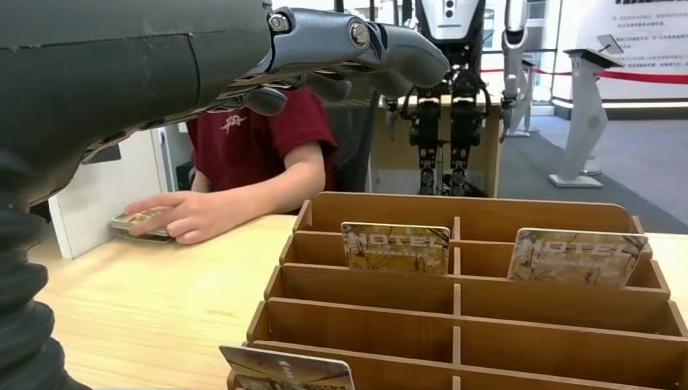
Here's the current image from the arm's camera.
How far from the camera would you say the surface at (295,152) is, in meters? I'd say 0.670 m.
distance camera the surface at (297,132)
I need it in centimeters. The camera is 66.8 cm from the surface at (297,132).
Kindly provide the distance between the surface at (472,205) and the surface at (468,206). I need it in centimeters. It's about 0.2 cm.
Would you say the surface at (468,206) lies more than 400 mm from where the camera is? no
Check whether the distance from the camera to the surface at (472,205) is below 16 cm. no
